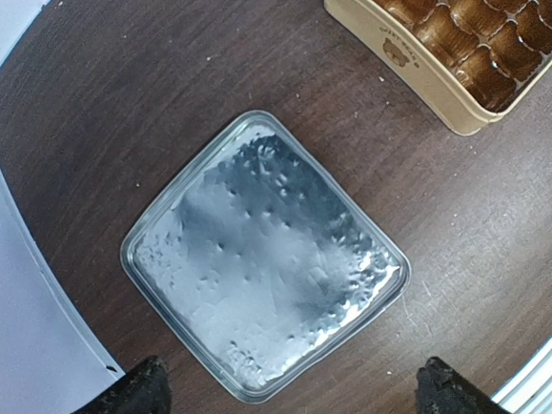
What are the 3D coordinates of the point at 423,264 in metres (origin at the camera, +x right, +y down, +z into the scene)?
(0.117, 0.046, 0.234)

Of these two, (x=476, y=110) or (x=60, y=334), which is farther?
(x=60, y=334)

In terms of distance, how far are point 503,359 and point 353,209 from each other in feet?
0.663

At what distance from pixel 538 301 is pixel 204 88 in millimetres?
359

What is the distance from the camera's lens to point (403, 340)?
235 millimetres

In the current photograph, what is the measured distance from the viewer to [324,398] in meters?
0.244

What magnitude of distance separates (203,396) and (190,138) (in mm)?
235

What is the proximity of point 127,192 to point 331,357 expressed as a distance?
23.1 centimetres

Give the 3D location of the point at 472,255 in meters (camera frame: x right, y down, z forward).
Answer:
(0.161, 0.039, 0.228)

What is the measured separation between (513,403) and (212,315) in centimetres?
30.6

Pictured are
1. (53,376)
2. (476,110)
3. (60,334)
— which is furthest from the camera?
(60,334)

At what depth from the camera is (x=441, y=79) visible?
0.188 meters

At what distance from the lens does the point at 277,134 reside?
25.1cm

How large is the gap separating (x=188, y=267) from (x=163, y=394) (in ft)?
0.580

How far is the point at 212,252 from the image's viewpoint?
25.9cm

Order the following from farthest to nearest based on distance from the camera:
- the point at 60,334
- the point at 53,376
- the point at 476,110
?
the point at 60,334 > the point at 53,376 > the point at 476,110

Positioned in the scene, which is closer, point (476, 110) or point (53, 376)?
point (476, 110)

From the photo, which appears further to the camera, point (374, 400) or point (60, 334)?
point (60, 334)

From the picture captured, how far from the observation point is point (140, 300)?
0.892 feet

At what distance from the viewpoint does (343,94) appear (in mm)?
247

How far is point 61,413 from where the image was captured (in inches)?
8.69

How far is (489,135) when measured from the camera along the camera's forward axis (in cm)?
22.7

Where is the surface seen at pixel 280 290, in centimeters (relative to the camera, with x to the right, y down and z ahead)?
(0.4, 6.6, 24.9)
